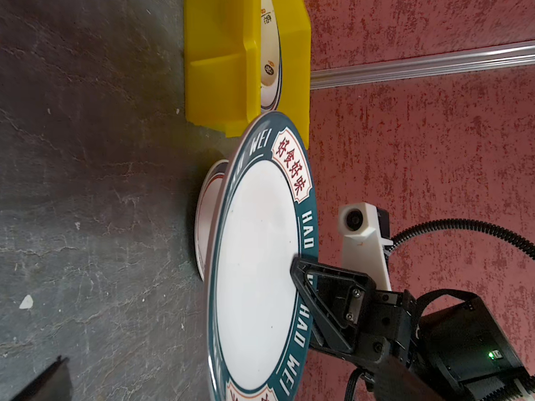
sideways offset of the HAO SHI HAO WEI plate located at (265, 222) from fingertips	right by 3.1 centimeters
TCP advance needed to reach the HAO SHI HAO WEI plate located at (265, 222)	12.5 centimeters
